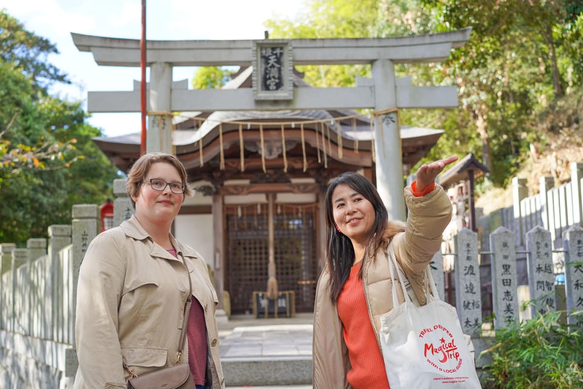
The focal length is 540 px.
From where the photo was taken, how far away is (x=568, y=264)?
5484 millimetres

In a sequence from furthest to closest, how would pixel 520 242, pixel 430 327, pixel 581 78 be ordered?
pixel 581 78
pixel 520 242
pixel 430 327

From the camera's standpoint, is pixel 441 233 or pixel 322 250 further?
pixel 322 250

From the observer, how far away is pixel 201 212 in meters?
12.2

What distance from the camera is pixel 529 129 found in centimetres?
1931

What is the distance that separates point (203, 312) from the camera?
247 cm

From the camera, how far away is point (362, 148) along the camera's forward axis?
1055cm

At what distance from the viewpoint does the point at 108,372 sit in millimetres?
2135

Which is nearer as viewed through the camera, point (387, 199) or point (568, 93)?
point (387, 199)

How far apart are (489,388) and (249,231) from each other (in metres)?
7.63

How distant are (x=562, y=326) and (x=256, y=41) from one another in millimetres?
4966

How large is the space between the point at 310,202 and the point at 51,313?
6558 millimetres

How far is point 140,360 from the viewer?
2230mm

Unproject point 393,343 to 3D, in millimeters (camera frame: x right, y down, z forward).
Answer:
(405, 588, 2129)

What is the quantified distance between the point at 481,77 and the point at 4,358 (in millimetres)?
15868

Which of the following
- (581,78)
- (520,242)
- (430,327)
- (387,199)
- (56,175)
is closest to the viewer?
(430,327)

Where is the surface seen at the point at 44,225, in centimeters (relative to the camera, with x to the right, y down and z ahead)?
(-921, 117, 2006)

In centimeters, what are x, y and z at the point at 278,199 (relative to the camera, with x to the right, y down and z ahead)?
(-30, 10, 1221)

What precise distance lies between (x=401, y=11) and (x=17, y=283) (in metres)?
14.1

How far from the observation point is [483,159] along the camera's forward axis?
21109 millimetres

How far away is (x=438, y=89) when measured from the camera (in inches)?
287

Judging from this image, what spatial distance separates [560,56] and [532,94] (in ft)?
7.44

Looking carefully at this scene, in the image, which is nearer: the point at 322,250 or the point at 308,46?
the point at 308,46
